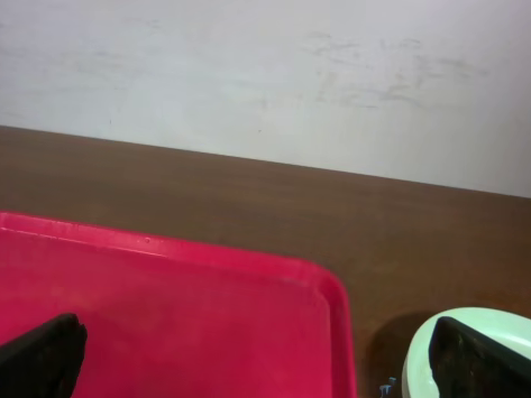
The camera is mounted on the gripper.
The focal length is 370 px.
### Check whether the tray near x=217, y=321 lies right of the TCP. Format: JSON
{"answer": false}

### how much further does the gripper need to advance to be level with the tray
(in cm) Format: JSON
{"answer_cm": 16.9}

